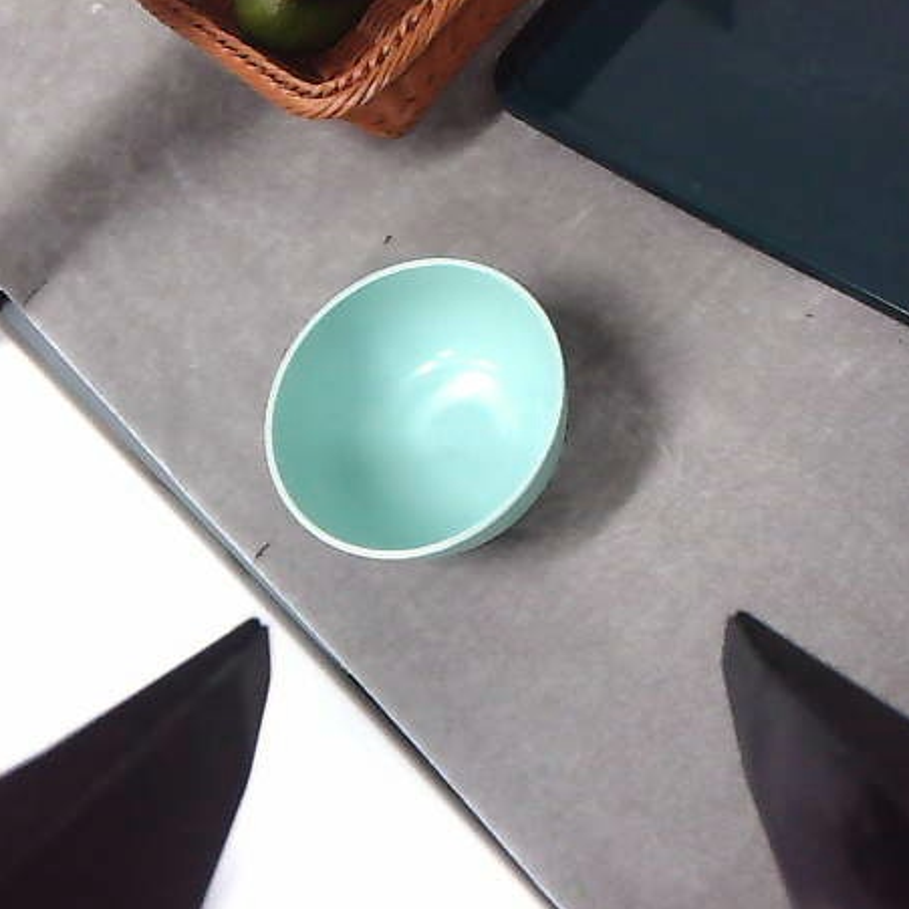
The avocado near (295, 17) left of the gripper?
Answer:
Yes.
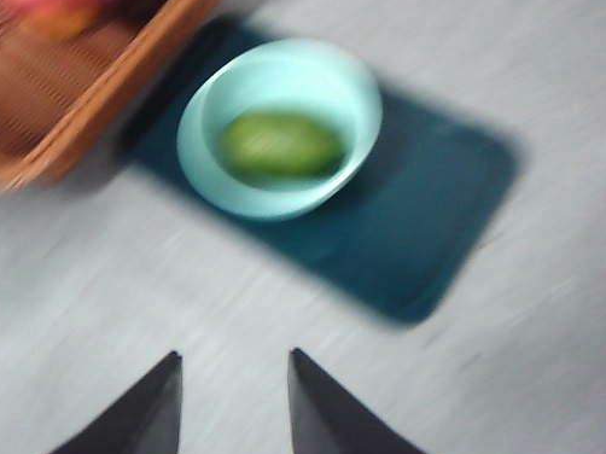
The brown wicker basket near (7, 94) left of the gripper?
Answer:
Yes.
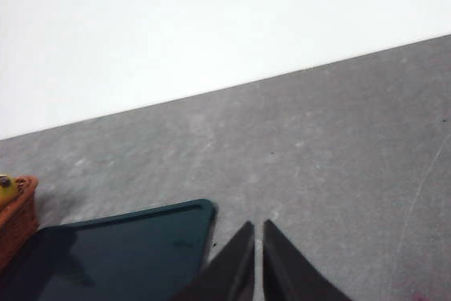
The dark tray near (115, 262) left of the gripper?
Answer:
Yes.
